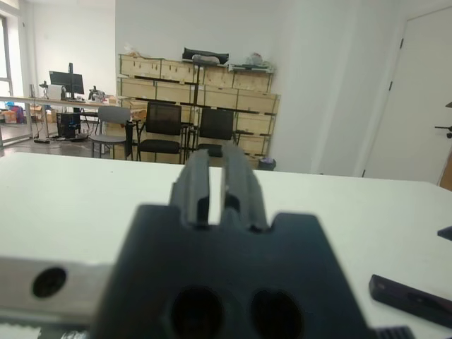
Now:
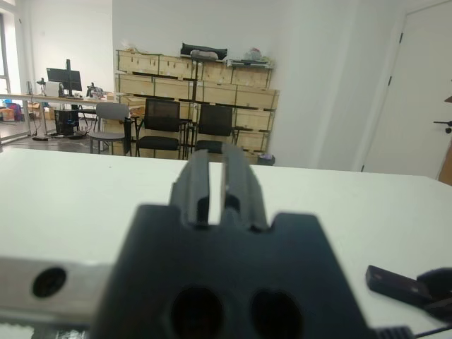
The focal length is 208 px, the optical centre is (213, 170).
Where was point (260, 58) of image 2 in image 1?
[261, 62]
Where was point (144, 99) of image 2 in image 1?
[146, 102]
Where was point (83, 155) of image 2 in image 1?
[84, 158]
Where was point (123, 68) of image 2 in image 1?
[125, 72]
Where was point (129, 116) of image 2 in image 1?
[131, 120]
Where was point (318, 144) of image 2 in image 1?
[319, 148]
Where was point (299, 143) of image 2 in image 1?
[299, 147]
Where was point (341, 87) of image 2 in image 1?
[342, 91]
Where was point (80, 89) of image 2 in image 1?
[82, 92]
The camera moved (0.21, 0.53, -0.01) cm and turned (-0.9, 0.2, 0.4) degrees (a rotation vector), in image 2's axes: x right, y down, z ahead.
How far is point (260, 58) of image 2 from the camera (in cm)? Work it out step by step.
In image 1: (261, 62)
Lens distortion: small
Corrected for the turn = (261, 62) rotated by (0.9, -0.2, -0.4) degrees = (260, 58)
Disparity in x = 260 - 260 = 0 px, too small to triangulate
Depth ≈ 276.9 cm
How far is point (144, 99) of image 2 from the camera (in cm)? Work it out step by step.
In image 1: (146, 102)
Lens distortion: small
Corrected for the turn = (146, 102) rotated by (0.9, -0.2, -0.4) degrees = (144, 99)
Disparity in x = 144 - 144 = 0 px, too small to triangulate
Depth ≈ 264.6 cm
